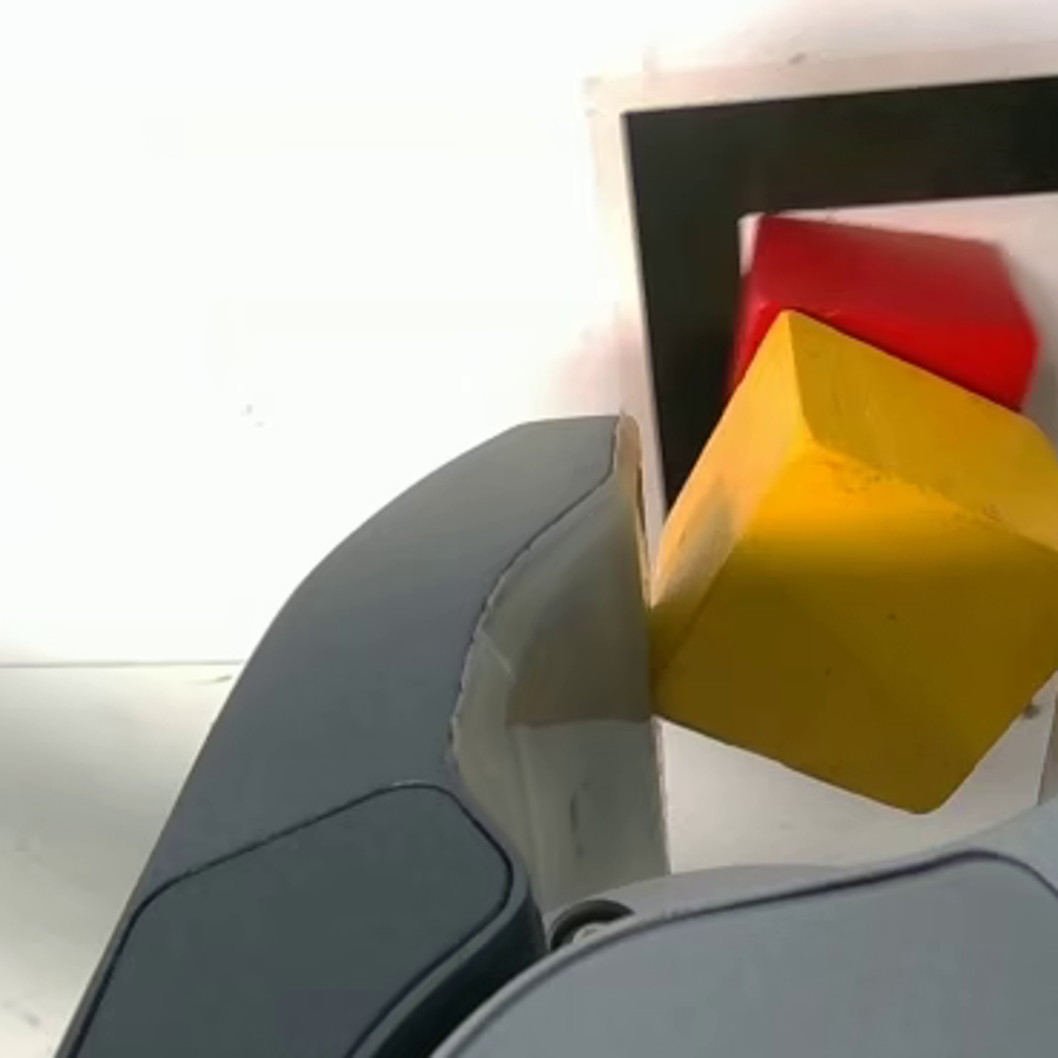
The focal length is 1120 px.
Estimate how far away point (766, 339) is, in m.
0.151
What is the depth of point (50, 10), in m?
0.178
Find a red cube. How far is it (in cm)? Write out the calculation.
Position in the image: (898, 305)
Edge pixels: (744, 295), (1037, 328)
Apparent span = √((1037 - 744)² + (328 - 295)²) = 295 px
Actual span ≈ 4.1 cm
Distance from the camera = focal length · actual span / apparent span = 1120 · 4.1 / 295 = 15.6 cm
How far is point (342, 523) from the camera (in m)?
0.227
